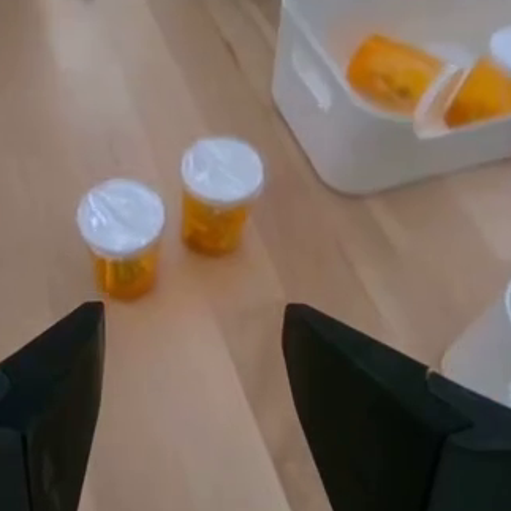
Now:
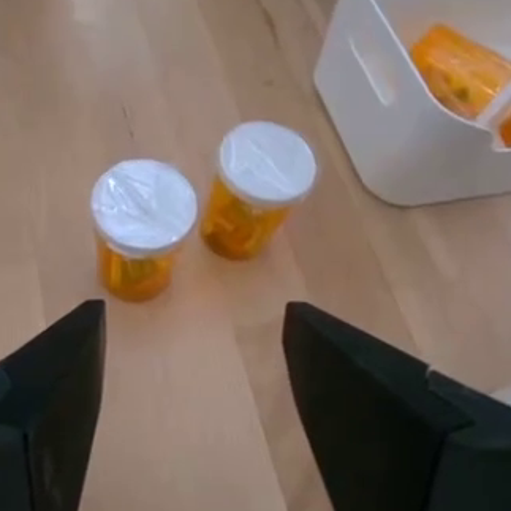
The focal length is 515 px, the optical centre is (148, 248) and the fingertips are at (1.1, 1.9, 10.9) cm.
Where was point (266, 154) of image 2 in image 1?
[219, 164]
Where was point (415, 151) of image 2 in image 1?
[355, 147]
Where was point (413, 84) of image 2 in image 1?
[341, 92]
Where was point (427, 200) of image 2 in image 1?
[377, 187]
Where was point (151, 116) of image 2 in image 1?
[129, 141]
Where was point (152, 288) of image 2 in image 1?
[142, 288]
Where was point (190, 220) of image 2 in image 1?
[160, 225]
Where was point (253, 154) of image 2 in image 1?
[208, 164]
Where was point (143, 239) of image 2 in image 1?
[122, 245]
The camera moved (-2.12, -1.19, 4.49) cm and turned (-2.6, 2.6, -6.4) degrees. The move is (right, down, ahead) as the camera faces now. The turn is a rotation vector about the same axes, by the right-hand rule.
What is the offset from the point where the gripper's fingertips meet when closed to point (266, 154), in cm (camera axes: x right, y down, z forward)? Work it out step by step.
In image 1: (219, 164)
Lens distortion: small
Corrected for the turn = (219, 164) rotated by (2.6, -2.6, 6.4) degrees = (206, 148)
Parallax in x = 206 − 266 = -60 px
Pixels from centre = 206 − 148 = 58 px
Depth = (focal length × move right − pixels from centre × move ahead) ÷ parallax = (515 × (-2.12) − 58 × 4.49) ÷ (-60) = (-1091.8 − 260.42) ÷ (-60) = -1352.22 ÷ (-60) = 22.5 cm
Right of the camera = (x − centre x) × depth ÷ focal length = (266 − 148) × 22.5 ÷ 515 = 5.2 cm
Down from the camera = (y − centre y) × depth ÷ focal length = (154 − 248) × 22.5 ÷ 515 = -4.1 cm
Offset = (right, down, depth) − fingertips = (5.2, -4.1, 22.5) − (1.1, 1.9, 10.9) = (4.1, -6.0, 11.6) cm
Between the fingers? no
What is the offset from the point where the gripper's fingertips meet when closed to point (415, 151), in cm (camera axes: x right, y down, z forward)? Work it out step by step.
In image 1: (355, 147)
Lens distortion: small
Corrected for the turn = (355, 147) rotated by (2.6, -2.6, 6.4) degrees = (341, 147)
Parallax in x = 341 − 415 = -74 px
Pixels from centre = 341 − 148 = 193 px
Depth = (focal length × move right − pixels from centre × move ahead) ÷ parallax = (515 × (-2.12) − 193 × 4.49) ÷ (-74) = (-1091.8 − 866.57) ÷ (-74) = -1958.37 ÷ (-74) = 26.5 cm
Right of the camera = (x − centre x) × depth ÷ focal length = (415 − 148) × 26.5 ÷ 515 = 13.7 cm
Down from the camera = (y − centre y) × depth ÷ focal length = (151 − 248) × 26.5 ÷ 515 = -5.0 cm
Offset = (right, down, depth) − fingertips = (13.7, -5.0, 26.5) − (1.1, 1.9, 10.9) = (12.6, -6.9, 15.6) cm
Between the fingers? no
